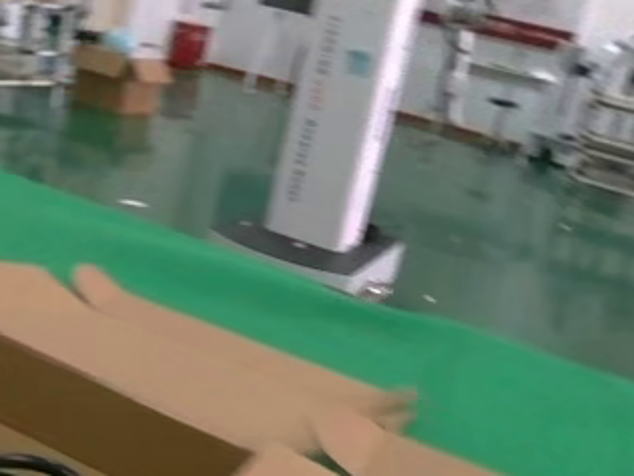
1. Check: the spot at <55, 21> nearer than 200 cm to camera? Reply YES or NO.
NO
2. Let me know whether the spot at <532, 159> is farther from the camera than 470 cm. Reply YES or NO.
YES
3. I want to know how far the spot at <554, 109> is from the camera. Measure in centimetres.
643.2 cm
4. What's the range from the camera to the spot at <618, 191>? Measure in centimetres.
627.1 cm
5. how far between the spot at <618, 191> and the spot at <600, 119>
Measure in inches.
23.1 in
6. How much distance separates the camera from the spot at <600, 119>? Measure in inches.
246.2 in
